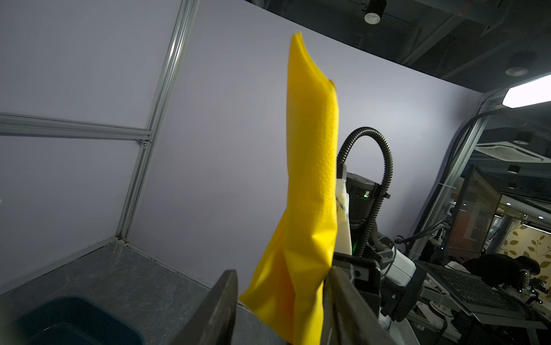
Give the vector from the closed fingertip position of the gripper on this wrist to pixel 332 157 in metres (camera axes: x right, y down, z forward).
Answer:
(0.023, -0.056, -0.014)

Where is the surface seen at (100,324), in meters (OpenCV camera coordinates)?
(-0.407, 0.329, 0.441)

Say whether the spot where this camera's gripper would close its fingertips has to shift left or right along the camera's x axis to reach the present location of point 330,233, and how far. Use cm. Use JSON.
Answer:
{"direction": "right", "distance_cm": 2.3}

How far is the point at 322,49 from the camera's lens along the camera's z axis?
656mm

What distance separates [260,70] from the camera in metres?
0.68

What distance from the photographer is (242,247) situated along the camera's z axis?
73.2cm

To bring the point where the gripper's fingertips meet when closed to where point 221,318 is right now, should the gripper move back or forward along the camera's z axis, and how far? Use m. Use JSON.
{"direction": "back", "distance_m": 0.018}

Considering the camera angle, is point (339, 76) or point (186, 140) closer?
point (339, 76)

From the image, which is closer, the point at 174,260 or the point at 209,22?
the point at 209,22

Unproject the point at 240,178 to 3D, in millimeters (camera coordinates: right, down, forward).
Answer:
(-141, 30, 718)

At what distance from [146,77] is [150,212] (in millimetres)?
470

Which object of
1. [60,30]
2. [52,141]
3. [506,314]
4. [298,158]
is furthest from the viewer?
[506,314]

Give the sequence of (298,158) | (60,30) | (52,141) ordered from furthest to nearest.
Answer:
(52,141), (60,30), (298,158)

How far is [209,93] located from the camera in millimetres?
711

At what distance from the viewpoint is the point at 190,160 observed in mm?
737

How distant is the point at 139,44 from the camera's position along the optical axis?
0.59 metres

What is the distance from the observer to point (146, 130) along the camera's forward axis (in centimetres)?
70.7

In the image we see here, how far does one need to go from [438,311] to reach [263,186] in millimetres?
1160

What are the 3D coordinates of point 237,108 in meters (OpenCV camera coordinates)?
(-0.149, -0.209, 0.703)

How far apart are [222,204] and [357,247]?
0.59m

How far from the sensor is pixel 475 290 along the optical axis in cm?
60.2

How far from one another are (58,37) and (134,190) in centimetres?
48.7

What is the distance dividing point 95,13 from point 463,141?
3.523 ft

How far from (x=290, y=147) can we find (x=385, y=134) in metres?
0.68

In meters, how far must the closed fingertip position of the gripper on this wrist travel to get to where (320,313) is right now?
0.02

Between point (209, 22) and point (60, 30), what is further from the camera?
point (209, 22)

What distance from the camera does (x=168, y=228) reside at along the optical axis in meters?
0.77
